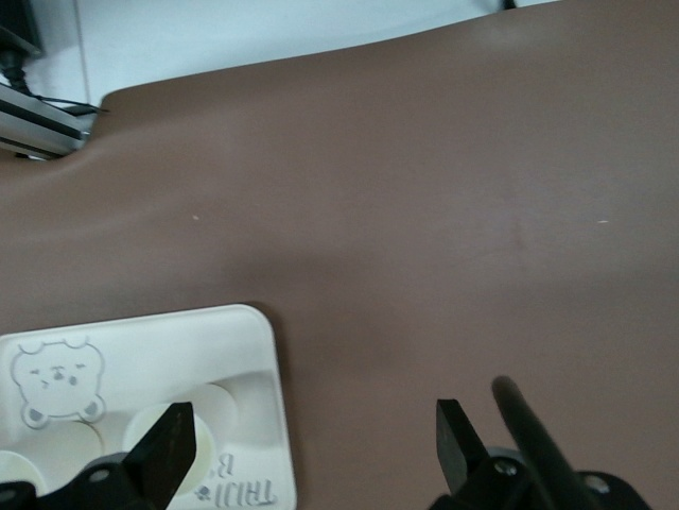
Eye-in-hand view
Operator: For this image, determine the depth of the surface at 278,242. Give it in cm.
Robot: The surface at 278,242 sits about 39.9 centimeters away.
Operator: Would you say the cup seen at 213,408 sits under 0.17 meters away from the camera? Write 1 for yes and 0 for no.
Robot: 0
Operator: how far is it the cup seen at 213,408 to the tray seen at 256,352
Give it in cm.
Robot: My estimate is 6.9 centimeters.
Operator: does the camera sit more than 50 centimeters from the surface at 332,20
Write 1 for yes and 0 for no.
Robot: 0
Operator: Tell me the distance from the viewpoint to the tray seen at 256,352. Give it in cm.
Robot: The tray seen at 256,352 sits about 39.8 centimeters away.
